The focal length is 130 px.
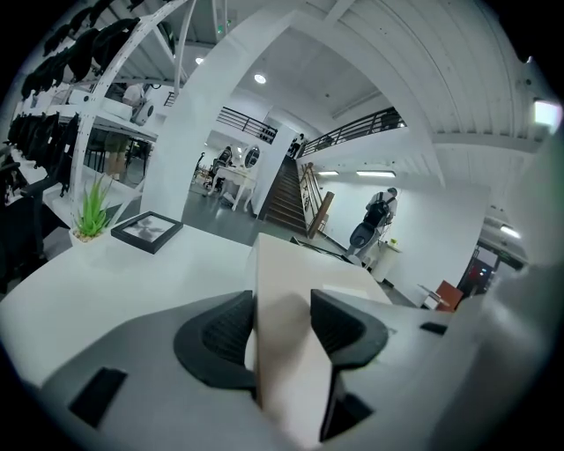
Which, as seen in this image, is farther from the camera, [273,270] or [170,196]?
[170,196]

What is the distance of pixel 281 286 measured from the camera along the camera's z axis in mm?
109

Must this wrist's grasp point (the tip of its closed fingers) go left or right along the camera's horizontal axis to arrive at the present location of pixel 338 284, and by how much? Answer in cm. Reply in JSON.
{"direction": "right", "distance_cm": 5.6}

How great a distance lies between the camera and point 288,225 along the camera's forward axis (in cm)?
341.3

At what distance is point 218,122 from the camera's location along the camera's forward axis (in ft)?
14.637

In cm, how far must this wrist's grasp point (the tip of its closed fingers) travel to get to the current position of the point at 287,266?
2.2

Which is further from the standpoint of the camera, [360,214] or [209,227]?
[360,214]

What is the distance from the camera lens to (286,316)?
3.67 inches

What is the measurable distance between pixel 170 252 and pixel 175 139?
2.523 ft

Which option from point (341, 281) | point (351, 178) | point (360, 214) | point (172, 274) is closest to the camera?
point (341, 281)

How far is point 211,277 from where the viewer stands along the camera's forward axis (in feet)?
0.795

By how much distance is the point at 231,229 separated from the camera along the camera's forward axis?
79.38 inches

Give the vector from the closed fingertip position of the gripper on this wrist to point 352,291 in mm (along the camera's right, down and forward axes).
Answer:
(73, 22, 24)

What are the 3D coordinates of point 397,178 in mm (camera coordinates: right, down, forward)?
(3099, -1281, 2801)

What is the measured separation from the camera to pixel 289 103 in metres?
4.743

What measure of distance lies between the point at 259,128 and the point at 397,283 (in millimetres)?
7400

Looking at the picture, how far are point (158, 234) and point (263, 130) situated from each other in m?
6.742

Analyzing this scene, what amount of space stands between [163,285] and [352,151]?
4071 millimetres

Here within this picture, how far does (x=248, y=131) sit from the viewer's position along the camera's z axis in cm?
513.4

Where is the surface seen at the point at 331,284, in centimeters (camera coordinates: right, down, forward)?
(5.4, 6.2, 13.0)

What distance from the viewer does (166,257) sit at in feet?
0.720

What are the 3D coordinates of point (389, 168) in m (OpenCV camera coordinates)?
(2.884, -1.541, 2.837)

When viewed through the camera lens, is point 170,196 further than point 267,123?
No

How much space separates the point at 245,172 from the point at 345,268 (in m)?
3.092

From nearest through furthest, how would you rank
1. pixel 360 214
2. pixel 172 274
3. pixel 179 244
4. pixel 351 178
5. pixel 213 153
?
1. pixel 172 274
2. pixel 179 244
3. pixel 360 214
4. pixel 351 178
5. pixel 213 153

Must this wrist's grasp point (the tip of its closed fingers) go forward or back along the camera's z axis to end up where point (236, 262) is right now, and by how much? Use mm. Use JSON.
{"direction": "forward", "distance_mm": 221}

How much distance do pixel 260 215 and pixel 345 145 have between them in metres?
3.079
